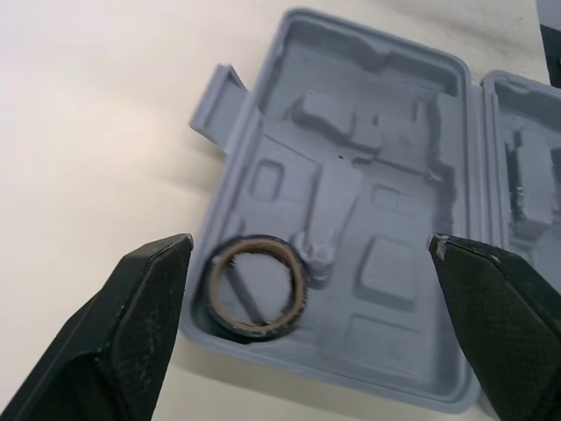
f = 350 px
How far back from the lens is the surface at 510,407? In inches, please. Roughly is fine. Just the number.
3
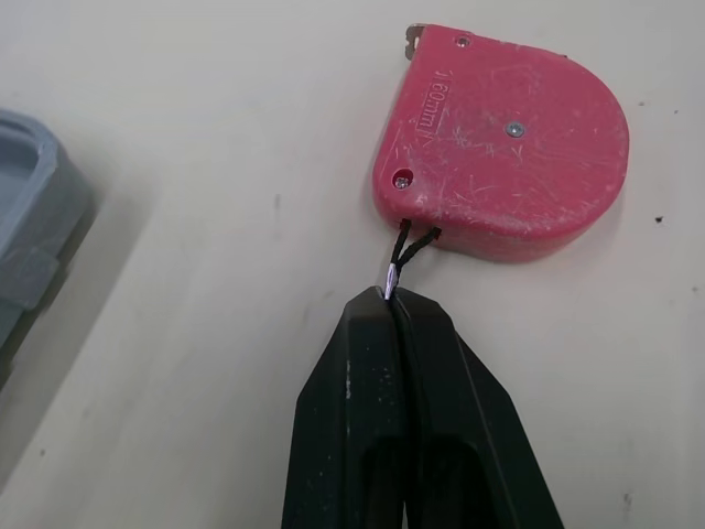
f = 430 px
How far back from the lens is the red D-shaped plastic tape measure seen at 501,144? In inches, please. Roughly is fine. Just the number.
4
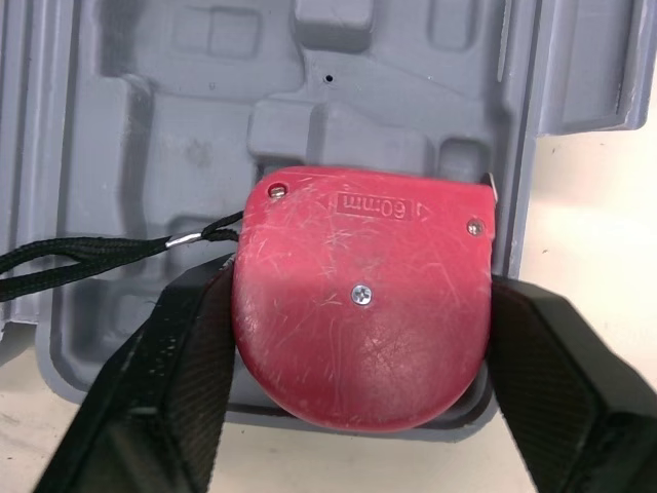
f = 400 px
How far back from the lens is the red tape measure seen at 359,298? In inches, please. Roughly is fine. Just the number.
3
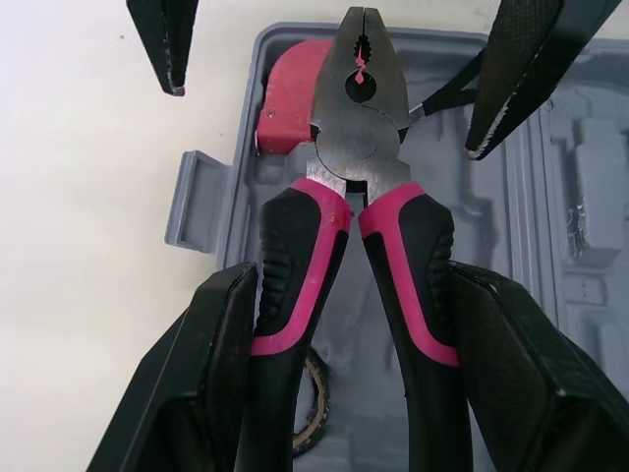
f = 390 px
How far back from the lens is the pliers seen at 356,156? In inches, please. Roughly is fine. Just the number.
4
